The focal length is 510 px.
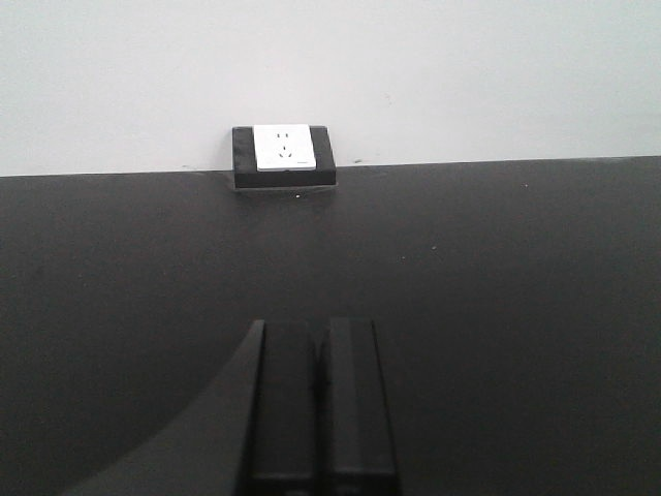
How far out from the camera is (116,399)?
1.171ft

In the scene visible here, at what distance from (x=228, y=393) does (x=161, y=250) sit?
49.4cm

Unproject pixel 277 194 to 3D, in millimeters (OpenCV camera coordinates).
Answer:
(-58, -45, 721)

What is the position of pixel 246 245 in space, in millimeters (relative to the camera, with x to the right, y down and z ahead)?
(-82, 21, 577)

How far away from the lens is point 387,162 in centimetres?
86.0

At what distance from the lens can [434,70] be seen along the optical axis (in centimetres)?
80.6

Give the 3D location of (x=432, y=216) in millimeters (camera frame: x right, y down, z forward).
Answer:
(148, -13, 662)

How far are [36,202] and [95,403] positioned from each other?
16.77 inches

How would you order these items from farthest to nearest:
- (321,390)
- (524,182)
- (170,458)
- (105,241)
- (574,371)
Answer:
(524,182), (105,241), (574,371), (321,390), (170,458)

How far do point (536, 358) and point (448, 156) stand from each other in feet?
1.701

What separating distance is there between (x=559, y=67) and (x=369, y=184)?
37.7 cm

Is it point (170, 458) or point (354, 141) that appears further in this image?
point (354, 141)

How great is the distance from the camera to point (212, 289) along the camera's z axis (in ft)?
1.603

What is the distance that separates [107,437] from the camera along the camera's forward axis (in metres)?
0.327

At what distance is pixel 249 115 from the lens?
78.9 centimetres

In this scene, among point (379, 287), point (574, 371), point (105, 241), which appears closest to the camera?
point (574, 371)

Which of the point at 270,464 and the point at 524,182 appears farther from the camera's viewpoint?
the point at 524,182

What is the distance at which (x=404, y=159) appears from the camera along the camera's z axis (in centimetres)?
86.2

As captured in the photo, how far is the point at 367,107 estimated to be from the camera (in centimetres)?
81.5

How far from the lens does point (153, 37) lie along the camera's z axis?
28.33 inches

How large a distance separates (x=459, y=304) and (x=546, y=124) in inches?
21.18

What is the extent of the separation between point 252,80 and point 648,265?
0.566m

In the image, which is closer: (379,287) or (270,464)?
(270,464)
